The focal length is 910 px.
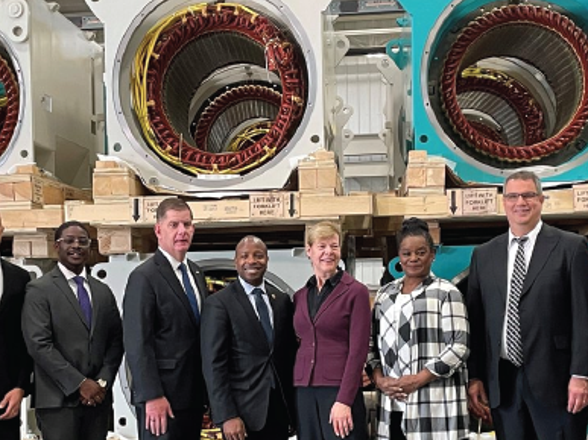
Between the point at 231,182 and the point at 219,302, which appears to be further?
the point at 231,182

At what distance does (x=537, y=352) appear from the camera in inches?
148

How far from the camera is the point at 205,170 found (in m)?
4.92

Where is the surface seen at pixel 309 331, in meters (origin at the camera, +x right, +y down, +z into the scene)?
(0.06, 0.48, 3.93)

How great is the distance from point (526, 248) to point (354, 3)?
5.19m

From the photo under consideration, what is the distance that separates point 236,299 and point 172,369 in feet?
1.35

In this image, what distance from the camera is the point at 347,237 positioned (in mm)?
5327

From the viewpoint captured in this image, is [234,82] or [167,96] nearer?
[167,96]

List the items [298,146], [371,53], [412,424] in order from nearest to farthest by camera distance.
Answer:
[412,424] → [298,146] → [371,53]

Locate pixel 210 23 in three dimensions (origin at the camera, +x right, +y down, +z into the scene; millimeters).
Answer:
(-459, -1081, 5011)

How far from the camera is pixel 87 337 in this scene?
13.4 feet

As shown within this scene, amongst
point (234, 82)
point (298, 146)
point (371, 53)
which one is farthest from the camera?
point (371, 53)

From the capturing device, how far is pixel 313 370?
153 inches

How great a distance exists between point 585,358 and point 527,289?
356 mm

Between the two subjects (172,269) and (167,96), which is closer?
(172,269)

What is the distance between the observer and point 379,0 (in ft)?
28.2

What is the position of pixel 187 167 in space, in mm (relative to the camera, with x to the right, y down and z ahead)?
(-575, -283, 4924)

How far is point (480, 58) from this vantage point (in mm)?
6010

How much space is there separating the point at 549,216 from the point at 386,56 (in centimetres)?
260

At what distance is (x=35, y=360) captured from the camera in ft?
13.1

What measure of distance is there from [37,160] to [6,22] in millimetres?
789

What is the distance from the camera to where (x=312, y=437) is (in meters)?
3.94

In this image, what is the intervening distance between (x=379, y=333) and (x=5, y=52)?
3.03m
